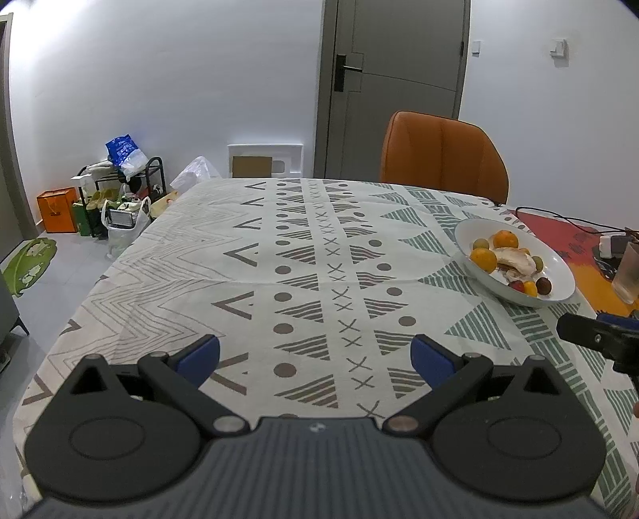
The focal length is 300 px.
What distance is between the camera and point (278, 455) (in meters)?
0.05

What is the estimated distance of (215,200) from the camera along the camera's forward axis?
51.0 cm

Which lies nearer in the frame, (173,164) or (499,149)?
(499,149)

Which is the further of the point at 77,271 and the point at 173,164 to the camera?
the point at 173,164

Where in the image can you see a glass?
(629, 276)

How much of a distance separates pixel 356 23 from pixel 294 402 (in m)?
1.84

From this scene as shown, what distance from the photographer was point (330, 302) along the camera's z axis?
0.31 meters

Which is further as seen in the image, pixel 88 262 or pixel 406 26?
pixel 88 262

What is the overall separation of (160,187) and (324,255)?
180.6 centimetres

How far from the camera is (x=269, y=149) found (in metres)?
1.68

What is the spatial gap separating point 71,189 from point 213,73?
4.488ft

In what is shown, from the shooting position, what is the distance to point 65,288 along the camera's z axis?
1.28 m

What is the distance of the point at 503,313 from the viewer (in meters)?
0.31

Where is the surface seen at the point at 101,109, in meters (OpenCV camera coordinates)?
(-1.459, -1.063, 1.406)

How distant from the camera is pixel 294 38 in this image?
1.32 metres

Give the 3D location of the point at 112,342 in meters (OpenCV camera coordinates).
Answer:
(-0.201, 0.074, 0.234)

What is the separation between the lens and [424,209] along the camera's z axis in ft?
1.71

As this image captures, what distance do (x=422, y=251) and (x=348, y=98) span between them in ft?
4.88
